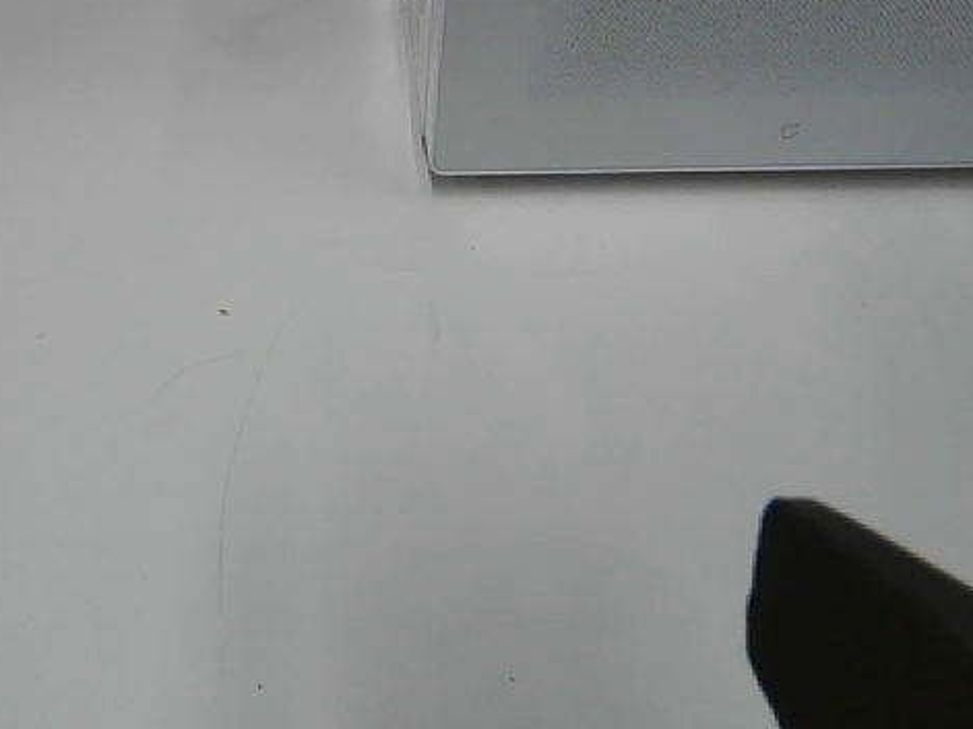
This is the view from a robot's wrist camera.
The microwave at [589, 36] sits 16 inches from the gripper's fingertips.
